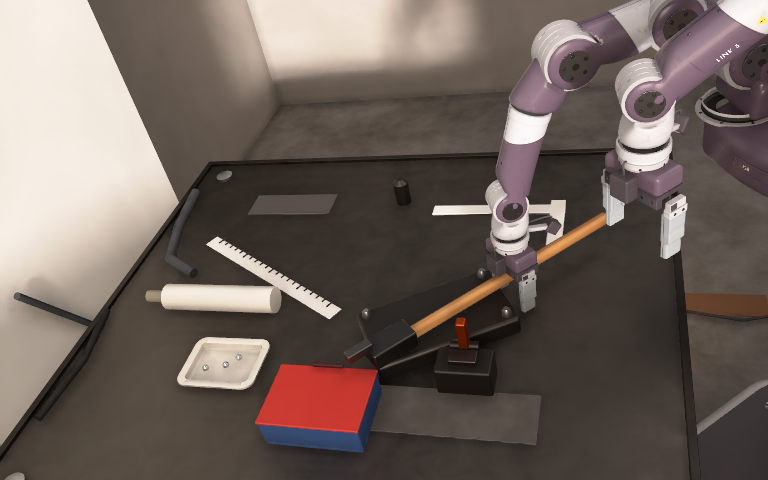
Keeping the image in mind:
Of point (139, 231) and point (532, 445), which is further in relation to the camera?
point (139, 231)

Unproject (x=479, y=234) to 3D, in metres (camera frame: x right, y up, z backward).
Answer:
(0.210, 0.012, -1.622)

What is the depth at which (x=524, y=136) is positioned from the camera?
1.187 m

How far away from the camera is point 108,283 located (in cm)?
184.0

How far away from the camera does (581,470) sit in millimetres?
1131

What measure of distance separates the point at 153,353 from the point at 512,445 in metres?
0.771

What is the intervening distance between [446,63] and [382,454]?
9.192 feet

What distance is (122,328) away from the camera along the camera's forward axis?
1611mm

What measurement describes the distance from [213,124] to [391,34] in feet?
3.263

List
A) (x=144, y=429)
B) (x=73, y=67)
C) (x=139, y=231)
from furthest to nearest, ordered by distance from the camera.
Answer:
(x=139, y=231), (x=73, y=67), (x=144, y=429)

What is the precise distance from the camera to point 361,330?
1.427 meters

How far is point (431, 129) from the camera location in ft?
11.791

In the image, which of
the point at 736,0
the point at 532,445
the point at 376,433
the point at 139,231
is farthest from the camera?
the point at 139,231

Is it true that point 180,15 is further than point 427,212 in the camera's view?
Yes

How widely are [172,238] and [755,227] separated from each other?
201.6 centimetres

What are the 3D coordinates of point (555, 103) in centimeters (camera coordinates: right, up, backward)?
(26.8, 21.3, -115.3)

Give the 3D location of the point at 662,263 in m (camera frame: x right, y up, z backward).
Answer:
(0.545, -0.046, -1.443)

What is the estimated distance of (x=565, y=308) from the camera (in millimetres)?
1400

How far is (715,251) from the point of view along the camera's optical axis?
2.569 m

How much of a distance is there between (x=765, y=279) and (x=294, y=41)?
2.515 meters

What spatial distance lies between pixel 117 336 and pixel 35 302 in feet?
0.600

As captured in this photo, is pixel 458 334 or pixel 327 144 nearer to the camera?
pixel 458 334

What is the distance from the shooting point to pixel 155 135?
9.911 ft
